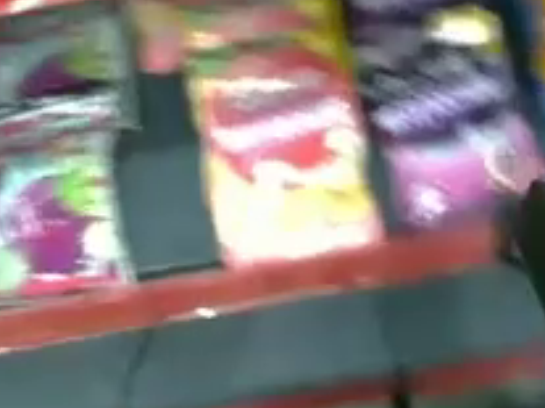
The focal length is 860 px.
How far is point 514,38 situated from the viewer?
701 mm

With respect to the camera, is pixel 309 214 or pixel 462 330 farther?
pixel 462 330

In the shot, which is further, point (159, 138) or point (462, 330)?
point (462, 330)

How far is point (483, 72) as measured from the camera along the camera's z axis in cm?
68.8

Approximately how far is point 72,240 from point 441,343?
22.12 inches

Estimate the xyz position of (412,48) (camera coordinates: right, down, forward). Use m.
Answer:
(0.100, -0.115, 0.690)

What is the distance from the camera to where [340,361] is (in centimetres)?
101.2

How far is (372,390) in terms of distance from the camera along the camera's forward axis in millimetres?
1030

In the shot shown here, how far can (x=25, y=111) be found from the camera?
0.619m

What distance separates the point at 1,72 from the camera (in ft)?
2.136

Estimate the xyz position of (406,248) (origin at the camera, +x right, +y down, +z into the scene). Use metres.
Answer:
(0.094, 0.034, 0.661)

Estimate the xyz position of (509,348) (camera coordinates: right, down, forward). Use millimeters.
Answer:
(264, 169, 1050)

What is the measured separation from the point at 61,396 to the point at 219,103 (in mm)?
465

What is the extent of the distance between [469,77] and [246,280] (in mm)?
226

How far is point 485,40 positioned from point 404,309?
0.422 m

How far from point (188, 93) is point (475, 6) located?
227 mm

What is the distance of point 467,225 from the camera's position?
0.663 metres

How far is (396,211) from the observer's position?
0.654 metres

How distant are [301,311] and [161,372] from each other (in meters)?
0.175

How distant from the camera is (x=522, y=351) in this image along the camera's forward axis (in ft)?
3.463
